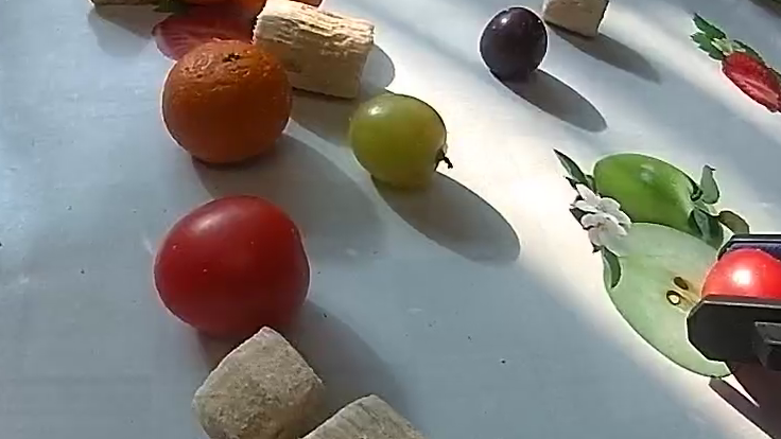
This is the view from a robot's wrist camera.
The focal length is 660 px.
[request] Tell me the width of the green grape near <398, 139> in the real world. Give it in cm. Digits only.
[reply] 2.8
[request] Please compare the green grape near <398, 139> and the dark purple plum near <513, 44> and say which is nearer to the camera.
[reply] green grape
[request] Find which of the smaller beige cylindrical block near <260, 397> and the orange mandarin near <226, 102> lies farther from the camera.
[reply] orange mandarin
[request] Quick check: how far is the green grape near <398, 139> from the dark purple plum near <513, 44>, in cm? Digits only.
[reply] 8.2
